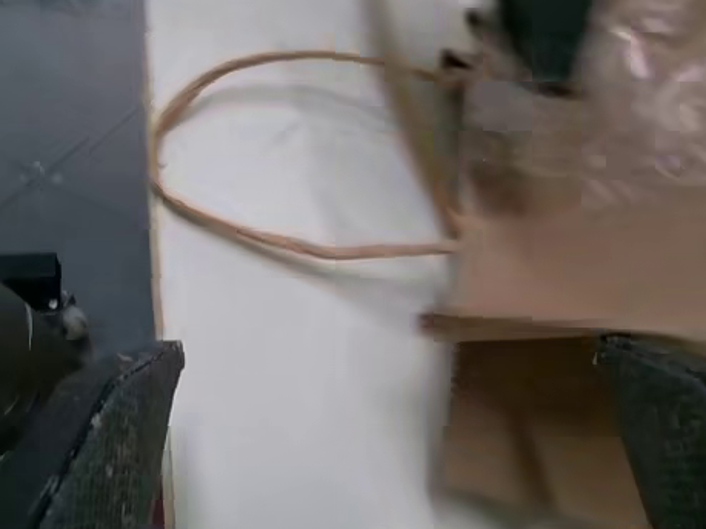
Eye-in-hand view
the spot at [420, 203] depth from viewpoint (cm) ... 19.9
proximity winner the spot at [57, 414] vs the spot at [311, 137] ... spot at [57, 414]
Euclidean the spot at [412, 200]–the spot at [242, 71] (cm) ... 8.5
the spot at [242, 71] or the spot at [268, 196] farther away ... spot at [242, 71]
